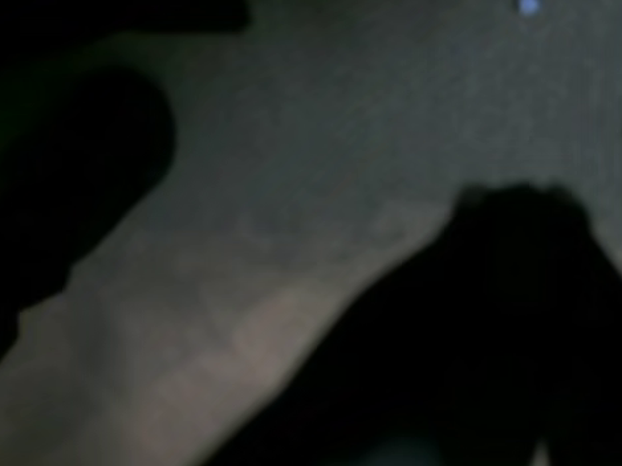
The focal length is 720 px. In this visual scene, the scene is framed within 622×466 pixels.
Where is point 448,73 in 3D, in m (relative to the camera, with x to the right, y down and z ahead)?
(0.105, -0.121, 0.546)

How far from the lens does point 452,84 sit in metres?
0.549

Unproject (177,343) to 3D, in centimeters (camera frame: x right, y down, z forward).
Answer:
(-13.4, 11.9, 82.2)

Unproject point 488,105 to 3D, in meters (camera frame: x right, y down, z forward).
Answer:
(0.137, -0.100, 0.550)

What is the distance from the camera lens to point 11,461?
106.5 centimetres

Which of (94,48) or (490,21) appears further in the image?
(94,48)

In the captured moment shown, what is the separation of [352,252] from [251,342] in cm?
17.8

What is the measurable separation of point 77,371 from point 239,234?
315 mm

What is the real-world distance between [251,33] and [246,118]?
0.240 ft

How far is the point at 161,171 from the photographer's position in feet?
2.231

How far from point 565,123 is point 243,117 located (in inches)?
10.30

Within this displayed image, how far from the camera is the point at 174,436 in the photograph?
929 mm

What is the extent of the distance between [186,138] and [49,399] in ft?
1.472

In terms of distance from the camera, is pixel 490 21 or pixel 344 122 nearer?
pixel 490 21

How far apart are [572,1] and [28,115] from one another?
46.0 centimetres

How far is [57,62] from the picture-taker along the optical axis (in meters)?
0.649

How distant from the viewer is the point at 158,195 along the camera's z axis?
0.705m

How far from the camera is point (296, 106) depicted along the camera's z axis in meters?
0.606

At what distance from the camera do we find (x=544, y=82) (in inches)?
20.64

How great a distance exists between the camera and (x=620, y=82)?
0.504m
